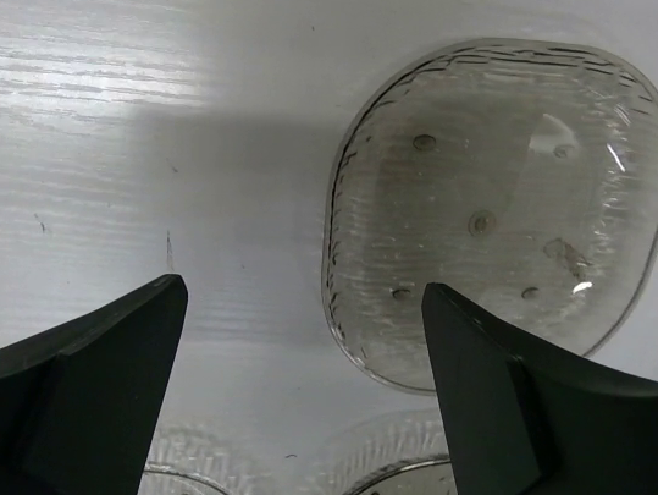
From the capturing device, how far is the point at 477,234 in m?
0.205

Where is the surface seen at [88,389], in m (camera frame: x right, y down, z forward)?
(-0.046, 0.027, 0.091)

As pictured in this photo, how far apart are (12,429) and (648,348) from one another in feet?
0.906

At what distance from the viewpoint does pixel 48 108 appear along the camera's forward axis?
15.8 centimetres

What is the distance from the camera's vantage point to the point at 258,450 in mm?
225

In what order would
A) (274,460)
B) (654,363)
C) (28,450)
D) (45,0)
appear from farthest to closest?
(654,363), (274,460), (45,0), (28,450)

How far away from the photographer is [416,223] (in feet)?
0.650

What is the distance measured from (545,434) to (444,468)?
0.662 feet

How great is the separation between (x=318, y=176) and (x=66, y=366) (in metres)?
0.119

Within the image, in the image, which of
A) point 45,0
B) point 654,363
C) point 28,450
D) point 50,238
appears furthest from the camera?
point 654,363

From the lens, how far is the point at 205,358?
0.203 meters

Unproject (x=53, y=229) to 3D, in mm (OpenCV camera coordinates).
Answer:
(-101, -7, 172)

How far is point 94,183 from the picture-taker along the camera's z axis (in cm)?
16.9

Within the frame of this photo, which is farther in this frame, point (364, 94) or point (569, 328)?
point (569, 328)

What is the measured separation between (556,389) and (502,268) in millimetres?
151

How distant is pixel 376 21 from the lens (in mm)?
167

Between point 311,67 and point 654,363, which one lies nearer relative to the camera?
point 311,67

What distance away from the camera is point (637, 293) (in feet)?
0.763

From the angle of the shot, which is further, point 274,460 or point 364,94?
point 274,460

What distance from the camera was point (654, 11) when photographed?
0.605ft

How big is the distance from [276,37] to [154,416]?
0.126m

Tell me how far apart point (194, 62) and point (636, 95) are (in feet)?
0.577

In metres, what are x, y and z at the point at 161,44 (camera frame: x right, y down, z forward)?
(-0.056, -0.068, 0.158)
